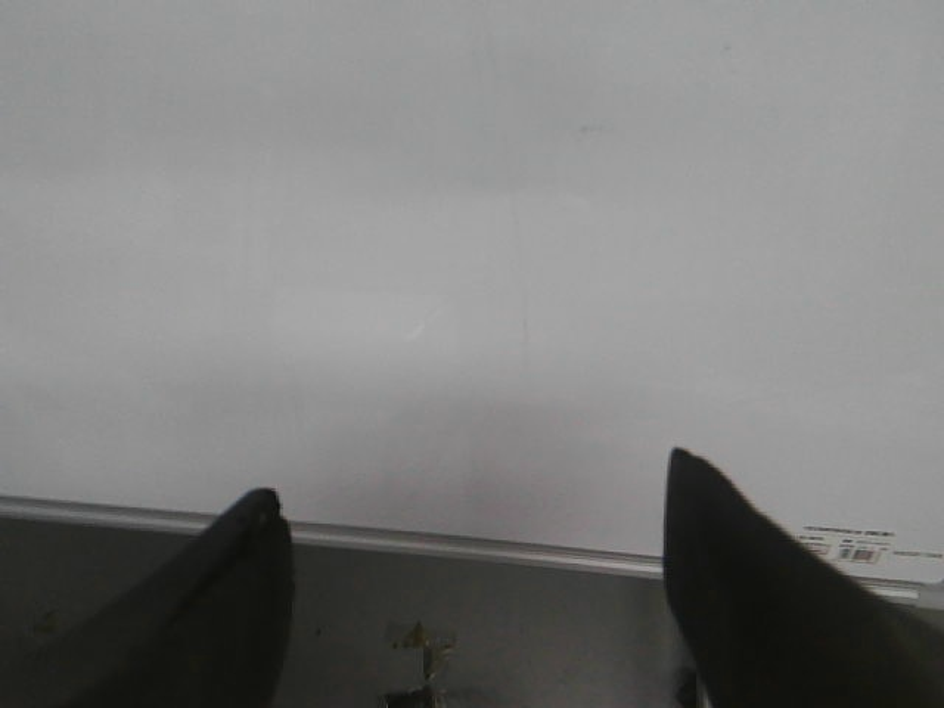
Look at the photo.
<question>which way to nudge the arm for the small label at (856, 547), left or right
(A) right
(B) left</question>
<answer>(A)</answer>
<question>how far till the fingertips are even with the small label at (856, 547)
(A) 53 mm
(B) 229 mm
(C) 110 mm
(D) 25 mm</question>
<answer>(B)</answer>
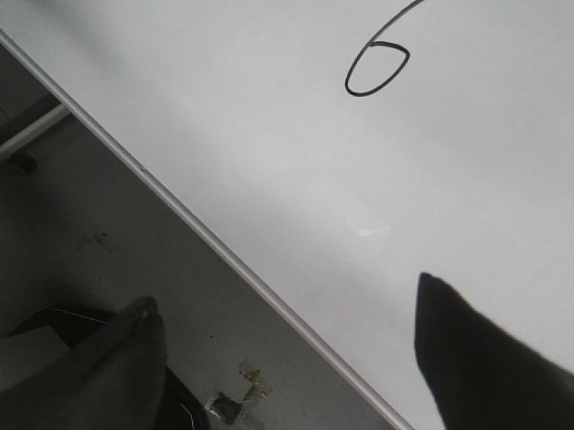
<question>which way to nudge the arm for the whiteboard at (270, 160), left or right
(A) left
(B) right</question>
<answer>(A)</answer>
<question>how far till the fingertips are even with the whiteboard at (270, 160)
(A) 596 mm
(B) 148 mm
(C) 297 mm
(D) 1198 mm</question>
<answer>(C)</answer>
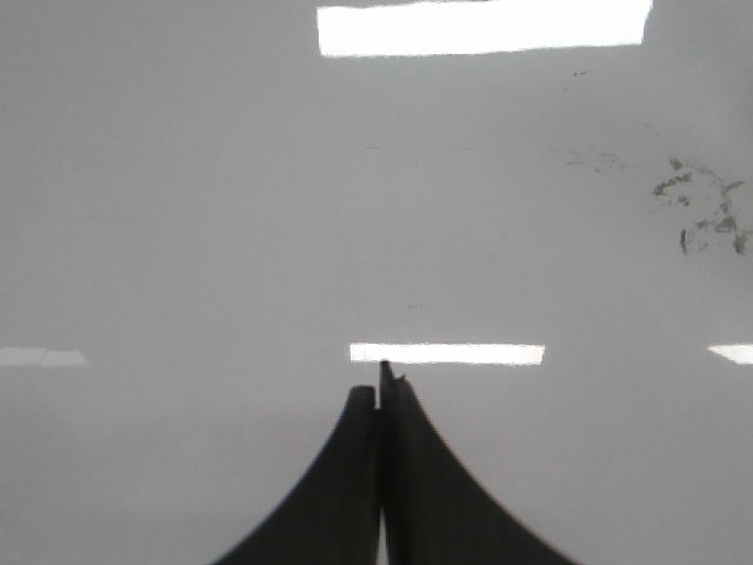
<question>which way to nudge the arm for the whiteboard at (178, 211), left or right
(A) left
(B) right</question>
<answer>(A)</answer>
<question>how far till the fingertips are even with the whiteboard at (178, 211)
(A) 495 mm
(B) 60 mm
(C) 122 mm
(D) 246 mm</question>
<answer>(D)</answer>
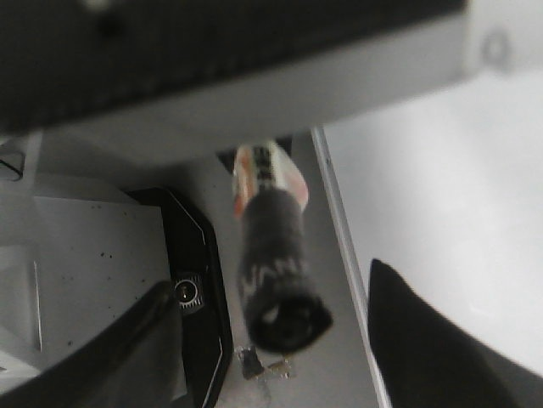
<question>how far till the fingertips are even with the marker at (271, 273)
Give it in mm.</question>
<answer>7 mm</answer>
